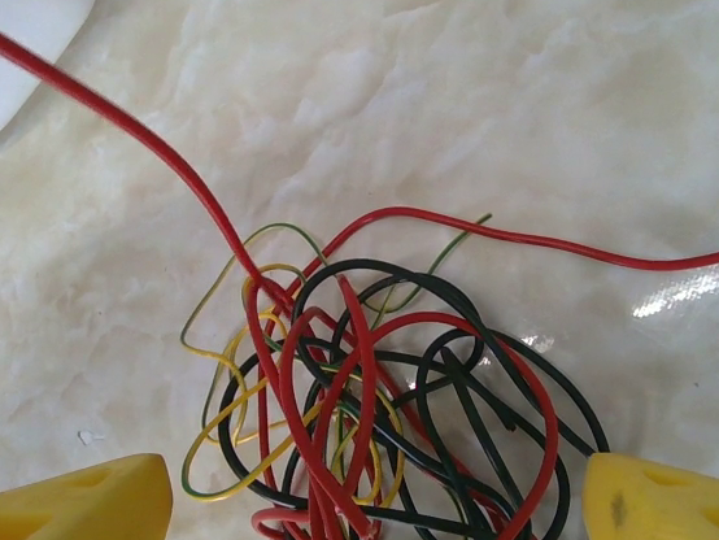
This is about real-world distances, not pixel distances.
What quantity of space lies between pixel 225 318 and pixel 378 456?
0.087m

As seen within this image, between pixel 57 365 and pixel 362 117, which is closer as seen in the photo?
pixel 362 117

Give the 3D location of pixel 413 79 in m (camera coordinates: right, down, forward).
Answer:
(0.020, -0.071, 0.193)

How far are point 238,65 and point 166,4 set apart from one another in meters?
0.055

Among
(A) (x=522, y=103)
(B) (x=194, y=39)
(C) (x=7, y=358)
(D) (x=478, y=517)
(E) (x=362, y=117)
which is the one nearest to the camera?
(D) (x=478, y=517)

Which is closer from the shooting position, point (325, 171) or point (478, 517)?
point (478, 517)

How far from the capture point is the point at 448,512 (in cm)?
17.5

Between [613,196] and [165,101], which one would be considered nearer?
[613,196]

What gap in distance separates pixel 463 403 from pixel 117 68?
0.226 metres

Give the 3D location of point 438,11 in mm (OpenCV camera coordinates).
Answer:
(29, -97, 192)

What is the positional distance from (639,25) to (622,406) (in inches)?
4.86

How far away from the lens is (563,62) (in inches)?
6.80

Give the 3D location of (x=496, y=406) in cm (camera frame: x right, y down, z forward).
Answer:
(4.6, 4.6, 16.8)

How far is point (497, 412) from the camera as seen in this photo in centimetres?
16.8

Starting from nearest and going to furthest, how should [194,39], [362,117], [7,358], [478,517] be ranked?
[478,517]
[362,117]
[194,39]
[7,358]

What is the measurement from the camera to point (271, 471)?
19.9 cm

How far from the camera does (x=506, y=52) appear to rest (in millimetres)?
180

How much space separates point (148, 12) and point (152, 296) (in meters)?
0.136

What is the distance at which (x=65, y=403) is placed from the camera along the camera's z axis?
250 mm

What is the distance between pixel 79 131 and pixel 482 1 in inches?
7.94

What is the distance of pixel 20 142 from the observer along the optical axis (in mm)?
278

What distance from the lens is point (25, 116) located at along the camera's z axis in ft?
0.911

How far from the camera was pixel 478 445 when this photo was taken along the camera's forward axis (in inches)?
6.81
